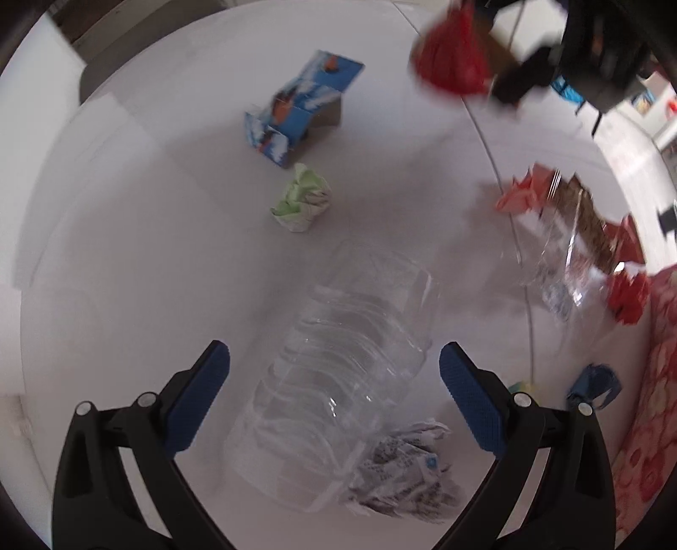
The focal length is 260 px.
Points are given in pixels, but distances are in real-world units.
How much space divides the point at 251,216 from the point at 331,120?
9.4 centimetres

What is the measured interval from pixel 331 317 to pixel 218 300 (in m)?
0.07

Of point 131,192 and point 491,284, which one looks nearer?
point 491,284

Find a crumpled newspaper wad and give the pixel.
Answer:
(402,469)

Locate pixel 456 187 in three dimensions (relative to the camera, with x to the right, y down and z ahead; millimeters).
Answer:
(83, -60, 158)

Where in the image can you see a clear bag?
(562, 270)

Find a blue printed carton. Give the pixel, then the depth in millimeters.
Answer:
(296, 110), 148 millimeters

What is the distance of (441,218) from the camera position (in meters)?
0.15

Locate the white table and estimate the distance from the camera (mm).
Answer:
[127,254], 169 mm

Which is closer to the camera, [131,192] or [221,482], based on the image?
[221,482]

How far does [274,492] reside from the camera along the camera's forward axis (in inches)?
4.85

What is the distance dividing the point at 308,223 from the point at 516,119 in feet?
0.74

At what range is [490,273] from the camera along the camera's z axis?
5.66 inches

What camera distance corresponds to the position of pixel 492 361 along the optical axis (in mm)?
132

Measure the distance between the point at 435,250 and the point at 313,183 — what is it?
8.3 centimetres

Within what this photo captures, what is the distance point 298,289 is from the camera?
0.496 feet

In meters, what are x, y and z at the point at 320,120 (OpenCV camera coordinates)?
(-0.010, -0.115, 0.170)

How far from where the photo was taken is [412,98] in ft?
0.59

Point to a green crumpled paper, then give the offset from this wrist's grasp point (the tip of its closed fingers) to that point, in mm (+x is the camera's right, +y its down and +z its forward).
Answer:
(302, 199), offset (-18, -78, 12)

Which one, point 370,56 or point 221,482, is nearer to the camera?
point 221,482

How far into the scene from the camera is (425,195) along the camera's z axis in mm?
158

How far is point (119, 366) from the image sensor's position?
14.9 cm

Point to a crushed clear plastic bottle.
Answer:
(338, 393)
